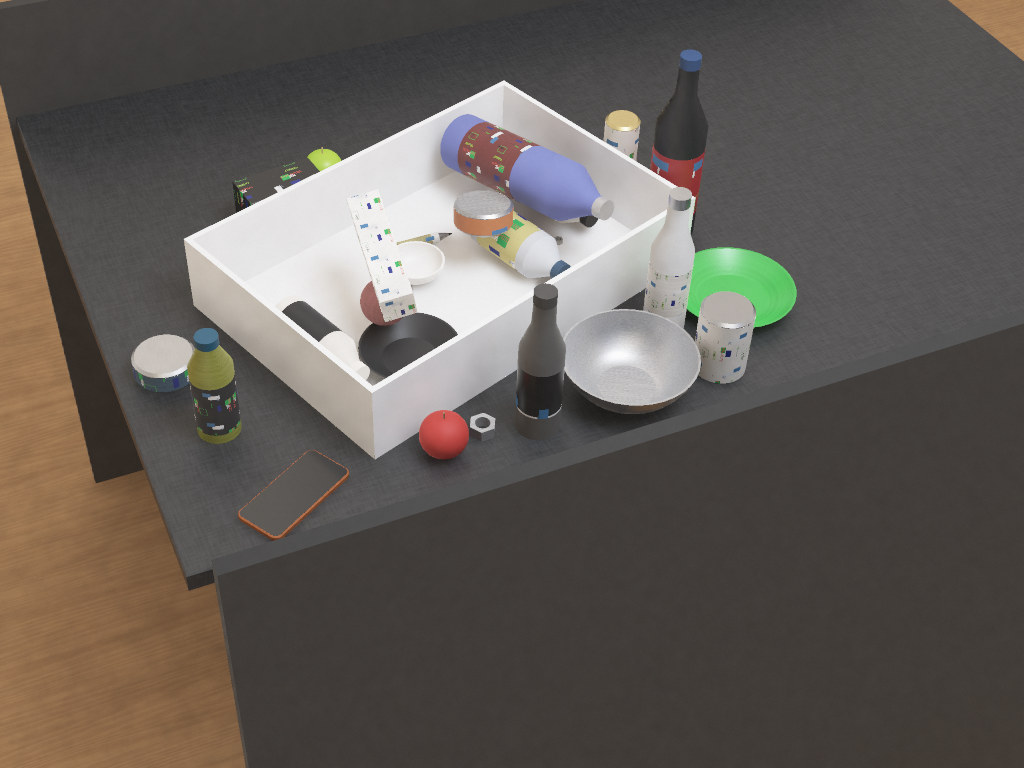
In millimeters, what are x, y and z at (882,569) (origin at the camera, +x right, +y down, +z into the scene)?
(464, 232, 1890)

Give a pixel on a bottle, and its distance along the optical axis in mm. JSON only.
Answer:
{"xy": [682, 131], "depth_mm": 2145}

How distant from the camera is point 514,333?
2.013 metres

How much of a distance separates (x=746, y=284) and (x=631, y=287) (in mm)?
175

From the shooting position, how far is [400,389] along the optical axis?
1894 mm

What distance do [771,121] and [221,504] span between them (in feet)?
3.865

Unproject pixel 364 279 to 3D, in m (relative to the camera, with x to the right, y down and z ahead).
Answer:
(-0.214, -0.152, 2.188)

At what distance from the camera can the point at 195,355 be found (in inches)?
73.52

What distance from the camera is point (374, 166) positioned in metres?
2.242

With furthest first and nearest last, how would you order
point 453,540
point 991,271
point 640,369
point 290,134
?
point 290,134 > point 991,271 > point 640,369 > point 453,540

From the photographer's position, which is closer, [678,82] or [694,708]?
[694,708]

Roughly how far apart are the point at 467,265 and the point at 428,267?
0.191 feet

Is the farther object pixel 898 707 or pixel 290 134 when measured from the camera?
pixel 290 134

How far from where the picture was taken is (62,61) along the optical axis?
2.425 metres

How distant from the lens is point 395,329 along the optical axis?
209.6 centimetres

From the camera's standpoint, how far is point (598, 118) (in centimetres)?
250.7

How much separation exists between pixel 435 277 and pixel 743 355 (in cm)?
45.8

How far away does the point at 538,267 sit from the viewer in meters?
2.159
